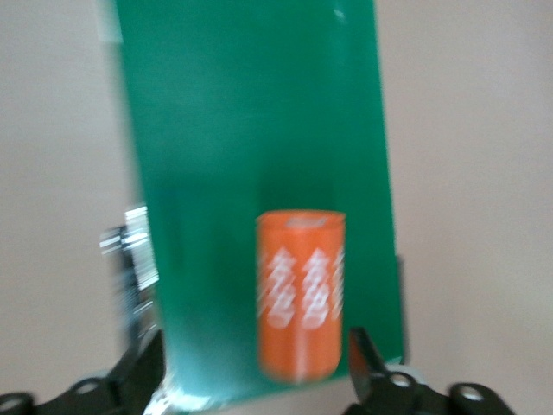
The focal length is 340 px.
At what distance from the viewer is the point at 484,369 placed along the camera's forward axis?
1.047 ft

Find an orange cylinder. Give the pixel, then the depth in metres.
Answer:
(297, 294), 0.156 metres

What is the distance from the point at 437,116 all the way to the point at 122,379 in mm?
293

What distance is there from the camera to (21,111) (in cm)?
23.0

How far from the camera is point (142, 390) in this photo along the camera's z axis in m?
0.13

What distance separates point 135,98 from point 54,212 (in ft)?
0.40

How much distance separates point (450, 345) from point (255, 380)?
203 mm

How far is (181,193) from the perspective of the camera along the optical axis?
188 millimetres

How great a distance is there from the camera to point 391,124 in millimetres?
280

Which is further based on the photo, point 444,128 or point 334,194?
point 444,128

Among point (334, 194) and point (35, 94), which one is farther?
point (35, 94)

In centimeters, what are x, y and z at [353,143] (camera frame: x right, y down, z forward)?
(4.5, -4.1, 20.1)

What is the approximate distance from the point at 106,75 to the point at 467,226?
321 mm

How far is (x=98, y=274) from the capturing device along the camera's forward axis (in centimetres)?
24.9

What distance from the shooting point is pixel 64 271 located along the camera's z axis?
24.4 centimetres

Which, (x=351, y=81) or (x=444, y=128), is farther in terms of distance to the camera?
(x=444, y=128)

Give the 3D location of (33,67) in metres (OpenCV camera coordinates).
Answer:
(-0.169, -0.099, 0.229)

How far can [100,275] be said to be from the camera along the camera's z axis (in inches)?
9.81
